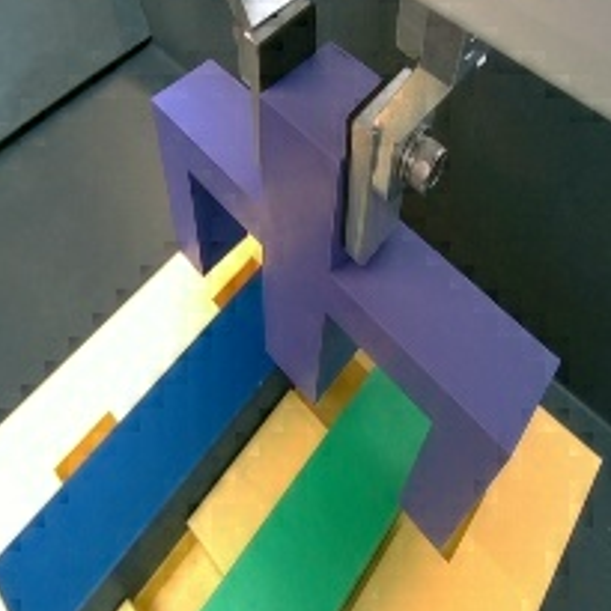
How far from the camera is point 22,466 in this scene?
226mm

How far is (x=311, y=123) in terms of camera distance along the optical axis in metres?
0.124

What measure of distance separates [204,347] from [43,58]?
12.90 inches

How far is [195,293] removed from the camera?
27.0 centimetres

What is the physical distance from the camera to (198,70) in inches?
7.47

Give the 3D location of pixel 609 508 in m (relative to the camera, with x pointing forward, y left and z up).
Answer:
(0.271, -0.175, -0.088)

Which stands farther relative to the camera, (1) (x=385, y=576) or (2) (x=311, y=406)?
(2) (x=311, y=406)

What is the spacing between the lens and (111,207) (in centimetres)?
37.1

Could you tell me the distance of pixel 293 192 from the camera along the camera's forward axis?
13.8cm

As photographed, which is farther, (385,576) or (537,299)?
(537,299)

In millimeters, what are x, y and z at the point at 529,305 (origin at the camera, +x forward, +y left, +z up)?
(300, -144, 0)

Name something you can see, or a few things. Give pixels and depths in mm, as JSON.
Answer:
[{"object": "purple leg", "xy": [478, 445], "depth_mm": 129}]

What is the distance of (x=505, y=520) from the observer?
21.6cm

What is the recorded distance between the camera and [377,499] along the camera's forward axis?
19.3cm

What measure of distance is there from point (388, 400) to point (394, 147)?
0.121 meters

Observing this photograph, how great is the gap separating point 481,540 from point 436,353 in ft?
0.370

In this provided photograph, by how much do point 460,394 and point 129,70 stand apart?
0.432m

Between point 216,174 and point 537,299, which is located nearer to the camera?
point 216,174
